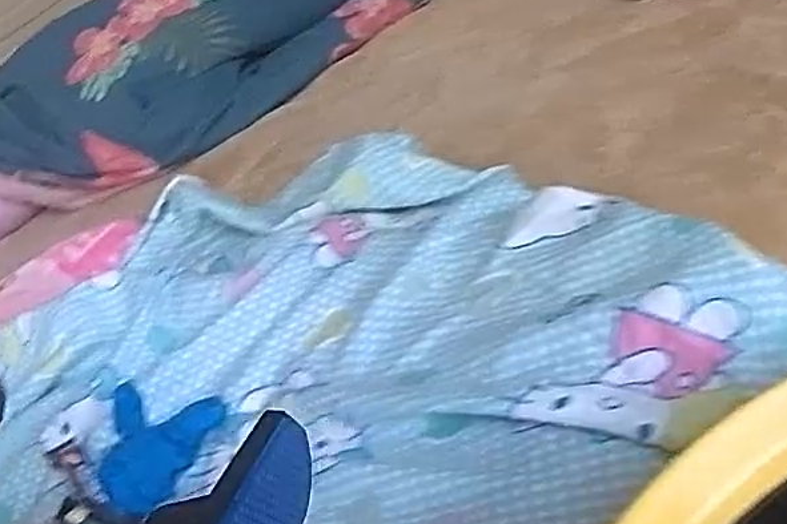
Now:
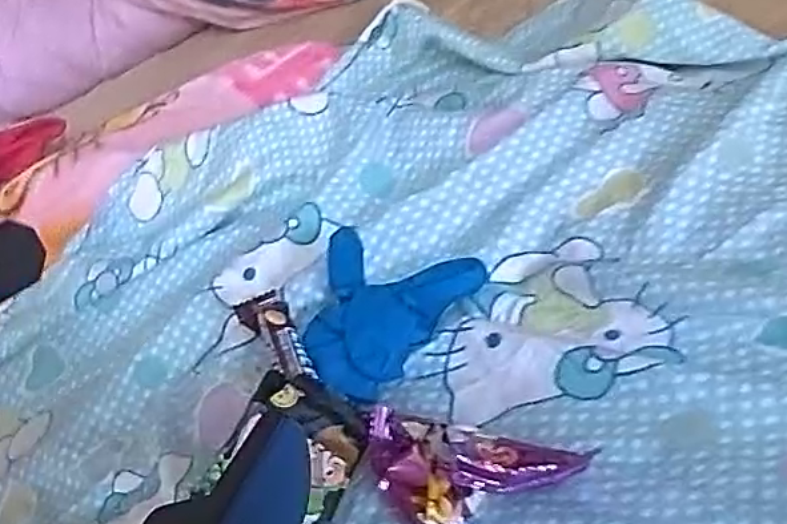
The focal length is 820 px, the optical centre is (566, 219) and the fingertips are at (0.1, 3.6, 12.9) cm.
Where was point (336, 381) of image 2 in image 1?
[122, 501]
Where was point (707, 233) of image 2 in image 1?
[390, 353]
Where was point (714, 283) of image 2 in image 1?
[389, 393]
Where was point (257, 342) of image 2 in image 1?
[67, 479]
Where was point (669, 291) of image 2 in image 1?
[357, 403]
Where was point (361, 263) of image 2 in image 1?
[142, 410]
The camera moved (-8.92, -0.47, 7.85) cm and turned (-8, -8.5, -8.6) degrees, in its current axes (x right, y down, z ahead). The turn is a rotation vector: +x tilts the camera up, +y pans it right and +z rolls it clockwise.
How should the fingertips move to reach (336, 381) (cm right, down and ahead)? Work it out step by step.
Same point in image 1: (122, 501)
Lens distortion: too large to triangulate
Depth by eye ≈ 31.1 cm
Right of the camera ≈ -9.1 cm
Down from the camera ≈ 6.4 cm
Offset = (right, down, depth) - fingertips = (-9.1, 6.4, 31.1) - (0.1, 3.6, 12.9) = (-9.2, 2.8, 18.2) cm
Would closing now pinch that exact spot? no
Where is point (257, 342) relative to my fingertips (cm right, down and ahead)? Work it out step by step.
Same point in image 1: (67, 479)
Lens distortion: too large to triangulate
Depth by eye ≈ 34.5 cm
Right of the camera ≈ -13.8 cm
Down from the camera ≈ 5.5 cm
Offset = (right, down, depth) - fingertips = (-13.8, 5.5, 34.5) - (0.1, 3.6, 12.9) = (-13.9, 1.9, 21.6) cm
Would closing now pinch that exact spot? no
